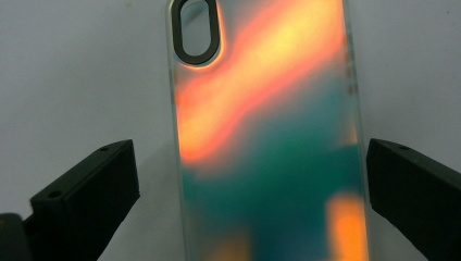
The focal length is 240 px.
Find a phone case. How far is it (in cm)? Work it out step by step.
Location: (269, 135)
Edge pixels: (174, 136), (359, 124)
Size in pixels = sqrt((359 - 174)^2 + (136 - 124)^2) = 185 px
Actual size: about 8.3 cm
Depth = focal length * actual size / size in pixels = 240 * 8.3 / 185 = 10.8 cm
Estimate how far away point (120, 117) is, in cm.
11.5
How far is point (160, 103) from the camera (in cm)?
11.3
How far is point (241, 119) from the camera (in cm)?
10.7
